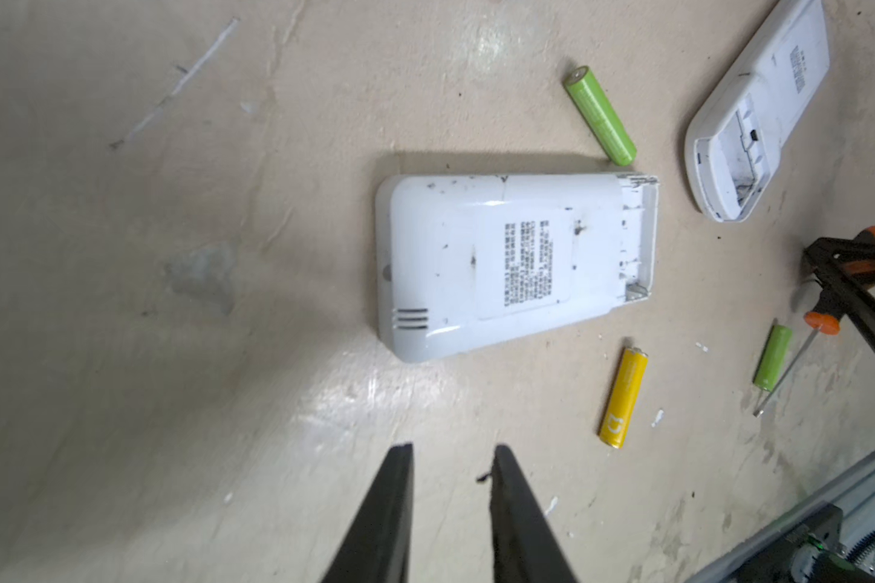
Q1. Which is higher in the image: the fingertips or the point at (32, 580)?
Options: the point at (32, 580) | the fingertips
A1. the fingertips

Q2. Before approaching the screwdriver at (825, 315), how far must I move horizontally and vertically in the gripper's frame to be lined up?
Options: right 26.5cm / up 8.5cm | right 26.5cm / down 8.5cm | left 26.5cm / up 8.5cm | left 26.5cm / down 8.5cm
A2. right 26.5cm / down 8.5cm

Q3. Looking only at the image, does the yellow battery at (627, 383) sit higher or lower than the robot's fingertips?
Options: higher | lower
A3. higher

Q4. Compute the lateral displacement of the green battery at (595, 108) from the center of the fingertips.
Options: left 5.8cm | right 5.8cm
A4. right 5.8cm

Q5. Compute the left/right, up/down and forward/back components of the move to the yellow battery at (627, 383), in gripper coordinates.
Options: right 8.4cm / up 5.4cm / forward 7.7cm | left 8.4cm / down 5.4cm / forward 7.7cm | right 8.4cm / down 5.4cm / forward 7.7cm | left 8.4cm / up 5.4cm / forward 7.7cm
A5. right 8.4cm / down 5.4cm / forward 7.7cm

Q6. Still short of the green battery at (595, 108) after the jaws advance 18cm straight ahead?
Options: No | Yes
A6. No

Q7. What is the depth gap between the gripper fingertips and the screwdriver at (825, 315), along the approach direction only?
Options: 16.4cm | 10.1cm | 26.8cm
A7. 16.4cm

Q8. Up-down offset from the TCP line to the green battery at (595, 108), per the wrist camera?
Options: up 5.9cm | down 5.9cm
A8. up 5.9cm

